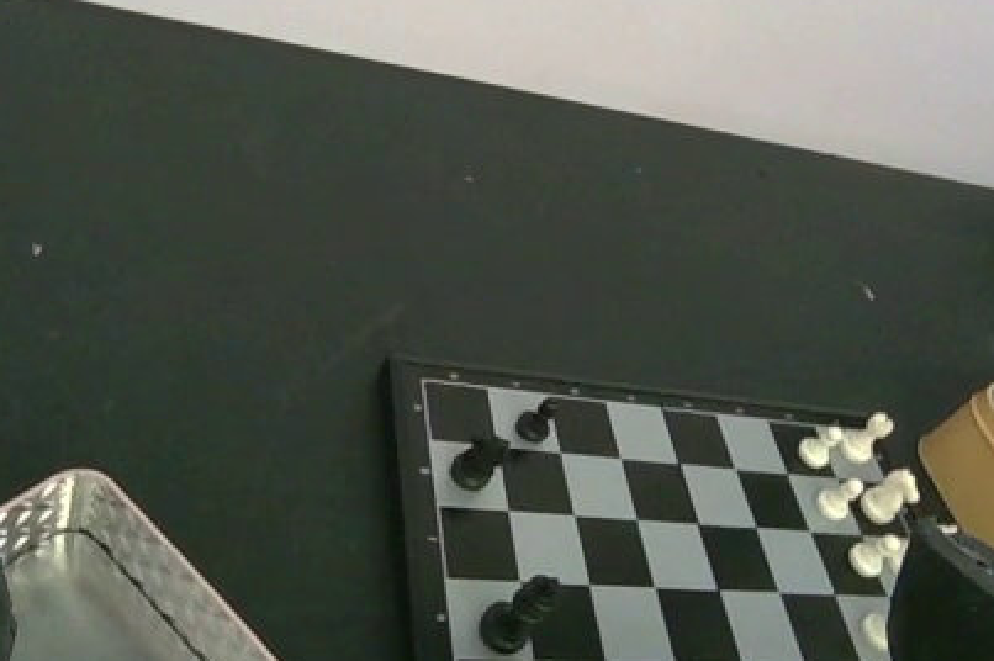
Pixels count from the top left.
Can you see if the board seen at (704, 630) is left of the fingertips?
no

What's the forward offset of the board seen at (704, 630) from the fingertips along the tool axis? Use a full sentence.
Moving straight along its axis, the tool tip reaches the level of the board seen at (704, 630) after 8.8 inches.

